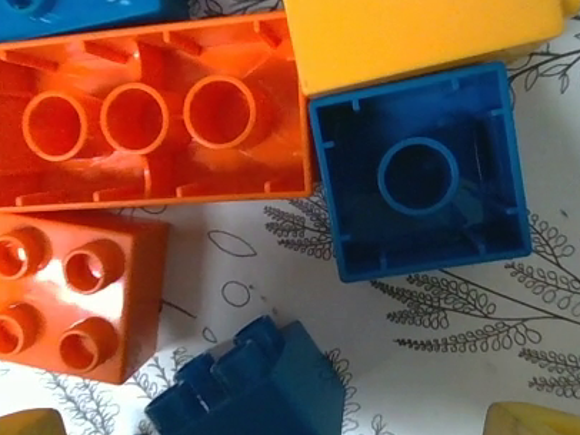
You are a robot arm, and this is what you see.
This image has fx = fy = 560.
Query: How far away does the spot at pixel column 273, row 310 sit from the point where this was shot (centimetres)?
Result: 12.3
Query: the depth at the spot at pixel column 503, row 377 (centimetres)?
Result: 11.8
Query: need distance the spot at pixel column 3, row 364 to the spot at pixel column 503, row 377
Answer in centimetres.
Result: 11.7
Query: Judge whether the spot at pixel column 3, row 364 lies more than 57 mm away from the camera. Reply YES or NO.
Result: YES
